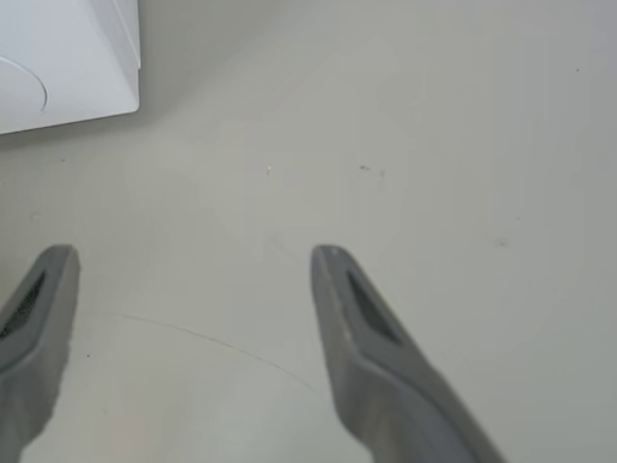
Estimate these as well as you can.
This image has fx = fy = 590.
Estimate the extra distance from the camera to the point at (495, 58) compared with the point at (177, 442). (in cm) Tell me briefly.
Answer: Roughly 10.0 centimeters.
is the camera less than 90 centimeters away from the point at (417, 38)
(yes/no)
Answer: yes
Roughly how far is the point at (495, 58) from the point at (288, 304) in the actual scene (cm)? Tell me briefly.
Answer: It's about 25.2 centimeters.
